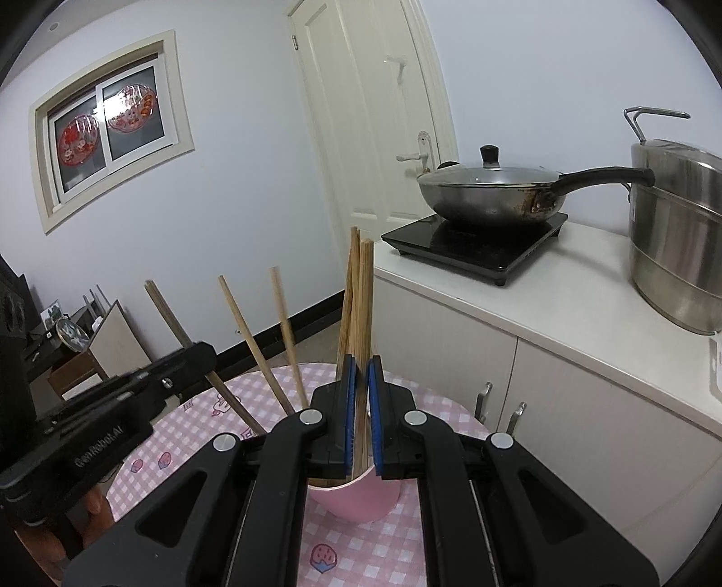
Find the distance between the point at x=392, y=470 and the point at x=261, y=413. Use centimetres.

34.0 cm

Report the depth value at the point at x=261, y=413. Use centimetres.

35.0 cm

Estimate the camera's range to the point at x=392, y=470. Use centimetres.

6.7 cm

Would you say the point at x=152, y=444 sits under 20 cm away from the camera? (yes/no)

no

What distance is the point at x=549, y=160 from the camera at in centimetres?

53.1 cm

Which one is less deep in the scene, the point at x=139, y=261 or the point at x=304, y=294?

the point at x=139, y=261

